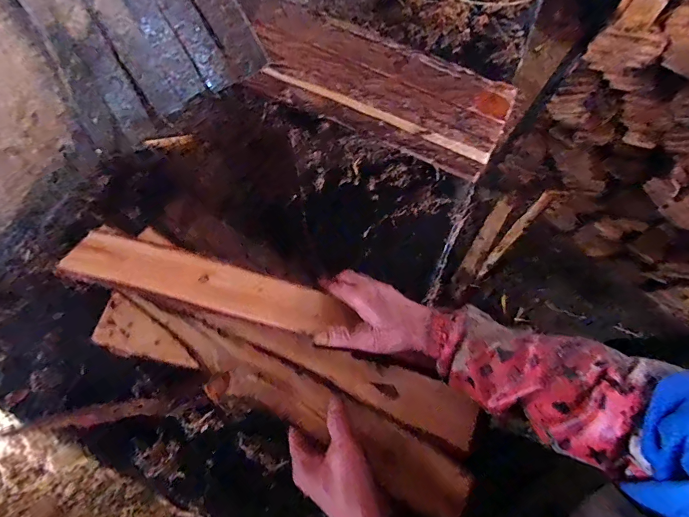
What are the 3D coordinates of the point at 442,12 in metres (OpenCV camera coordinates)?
(0.190, -0.475, 0.748)

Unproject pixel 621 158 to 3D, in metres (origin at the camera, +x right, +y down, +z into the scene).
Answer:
(0.782, -0.281, 1.091)

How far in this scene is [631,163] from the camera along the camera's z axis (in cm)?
108.4

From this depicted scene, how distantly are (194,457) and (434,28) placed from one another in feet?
2.624

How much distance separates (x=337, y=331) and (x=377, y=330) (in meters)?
0.043

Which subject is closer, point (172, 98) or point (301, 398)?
point (301, 398)

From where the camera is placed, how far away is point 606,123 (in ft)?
3.431

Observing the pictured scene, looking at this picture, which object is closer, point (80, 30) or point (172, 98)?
point (80, 30)

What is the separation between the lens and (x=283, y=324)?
43.1cm

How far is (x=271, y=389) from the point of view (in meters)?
0.430

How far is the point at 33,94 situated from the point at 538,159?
126.9cm

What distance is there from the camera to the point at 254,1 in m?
0.544

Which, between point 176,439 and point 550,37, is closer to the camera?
point 176,439

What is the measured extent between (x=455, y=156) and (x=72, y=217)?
21.68 inches

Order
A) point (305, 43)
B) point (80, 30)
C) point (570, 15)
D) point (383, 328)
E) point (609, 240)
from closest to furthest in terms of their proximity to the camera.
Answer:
point (383, 328), point (80, 30), point (305, 43), point (609, 240), point (570, 15)

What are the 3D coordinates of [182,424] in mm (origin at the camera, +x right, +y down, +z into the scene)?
(-190, 195, 454)

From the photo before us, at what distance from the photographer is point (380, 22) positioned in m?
0.717

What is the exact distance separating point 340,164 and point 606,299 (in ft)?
4.088

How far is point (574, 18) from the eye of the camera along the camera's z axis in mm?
1716

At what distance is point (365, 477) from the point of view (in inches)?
15.02

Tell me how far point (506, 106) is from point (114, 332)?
58.9 cm

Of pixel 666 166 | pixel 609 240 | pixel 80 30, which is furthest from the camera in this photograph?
pixel 609 240

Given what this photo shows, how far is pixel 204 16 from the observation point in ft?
1.736
